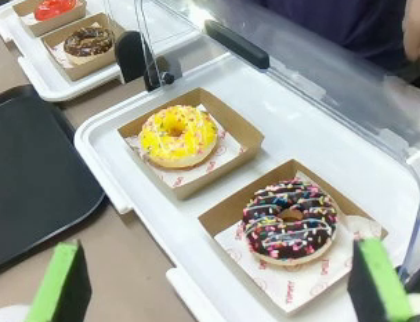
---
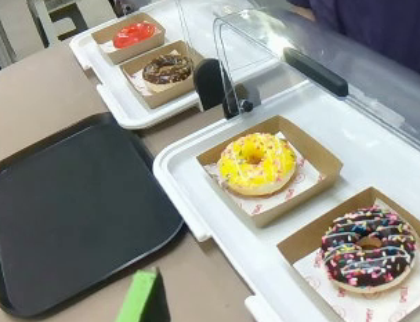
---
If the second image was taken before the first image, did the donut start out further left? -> No.
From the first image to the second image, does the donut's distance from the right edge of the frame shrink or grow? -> Shrink.
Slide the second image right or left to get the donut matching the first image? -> Left.
